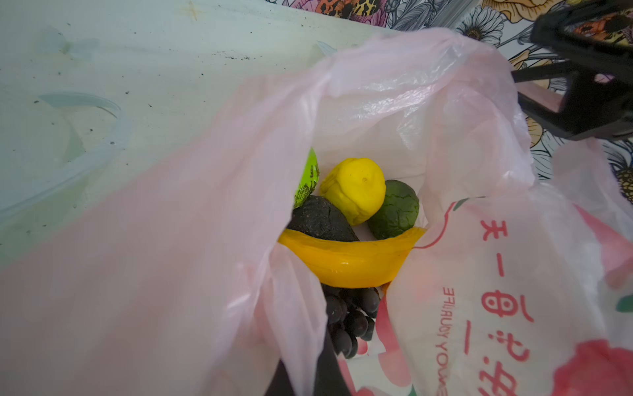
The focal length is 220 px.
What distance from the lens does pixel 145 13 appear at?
27.0 centimetres

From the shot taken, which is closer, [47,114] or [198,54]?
[47,114]

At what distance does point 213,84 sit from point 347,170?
0.199 metres

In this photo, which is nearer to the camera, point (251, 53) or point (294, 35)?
point (251, 53)

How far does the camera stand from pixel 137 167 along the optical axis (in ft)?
0.663

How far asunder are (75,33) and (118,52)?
0.128 ft

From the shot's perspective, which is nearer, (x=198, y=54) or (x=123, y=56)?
(x=123, y=56)

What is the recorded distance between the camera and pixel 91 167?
0.188 m

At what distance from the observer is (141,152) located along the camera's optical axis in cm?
20.8

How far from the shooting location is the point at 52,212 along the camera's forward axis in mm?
168

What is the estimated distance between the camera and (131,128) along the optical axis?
0.213 m

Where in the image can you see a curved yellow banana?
[350, 261]

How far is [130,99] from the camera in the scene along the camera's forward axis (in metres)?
0.223

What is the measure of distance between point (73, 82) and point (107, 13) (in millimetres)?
101

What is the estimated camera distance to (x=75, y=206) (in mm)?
174

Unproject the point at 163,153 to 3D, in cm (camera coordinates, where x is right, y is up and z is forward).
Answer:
(-14.2, 3.4, 21.6)

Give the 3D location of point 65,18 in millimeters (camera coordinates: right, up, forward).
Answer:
(-251, 167, 228)

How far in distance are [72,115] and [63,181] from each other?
61 mm
